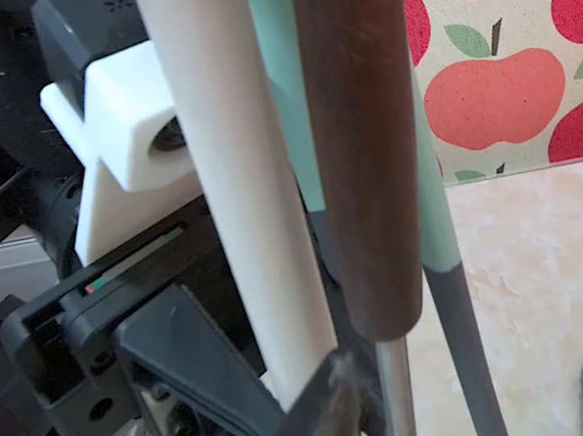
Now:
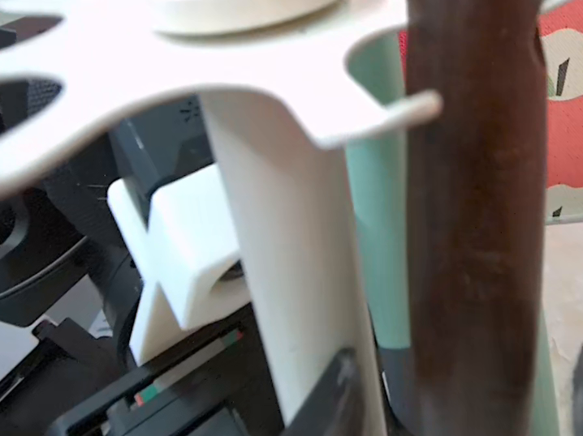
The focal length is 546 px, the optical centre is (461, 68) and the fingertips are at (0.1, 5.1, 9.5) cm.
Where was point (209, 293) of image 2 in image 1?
[148, 154]
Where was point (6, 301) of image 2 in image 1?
out of view
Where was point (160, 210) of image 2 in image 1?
[94, 81]
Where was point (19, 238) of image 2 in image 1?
out of view
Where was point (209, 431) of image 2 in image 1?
[160, 302]
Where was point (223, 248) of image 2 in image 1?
[157, 104]
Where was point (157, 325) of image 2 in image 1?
[102, 200]
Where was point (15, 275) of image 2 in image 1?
out of view
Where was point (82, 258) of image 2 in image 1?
[15, 205]
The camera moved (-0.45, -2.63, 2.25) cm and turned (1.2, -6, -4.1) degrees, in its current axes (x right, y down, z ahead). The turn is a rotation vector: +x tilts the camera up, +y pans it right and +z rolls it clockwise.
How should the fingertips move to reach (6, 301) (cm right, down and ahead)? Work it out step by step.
Same point in image 1: out of view, so can't triangulate
Depth by eye ≈ 21.3 cm
Right of the camera ≈ -17.8 cm
Down from the camera ≈ 8.5 cm
From the fingertips = (right, down, depth) - fingertips = (-17.8, 8.5, 21.3) - (0.1, 5.1, 9.5) = (-17.9, 3.4, 11.8) cm
If I closed now, would that point be between the fingertips? no
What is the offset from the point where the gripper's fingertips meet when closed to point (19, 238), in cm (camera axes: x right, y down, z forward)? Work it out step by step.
Same point in image 1: out of view, so can't triangulate
Depth by eye ≈ 20.7 cm
Right of the camera ≈ -16.8 cm
Down from the camera ≈ 6.1 cm
From the fingertips = (right, down, depth) - fingertips = (-16.8, 6.1, 20.7) - (0.1, 5.1, 9.5) = (-16.9, 1.0, 11.2) cm
If I closed now, would that point be between the fingertips? no
